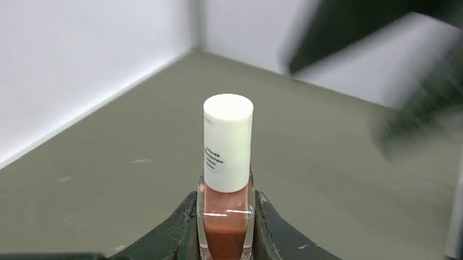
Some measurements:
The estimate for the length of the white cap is three centimetres.
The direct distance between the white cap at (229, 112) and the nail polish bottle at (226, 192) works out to three centimetres.
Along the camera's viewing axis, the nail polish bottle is eleven centimetres out.
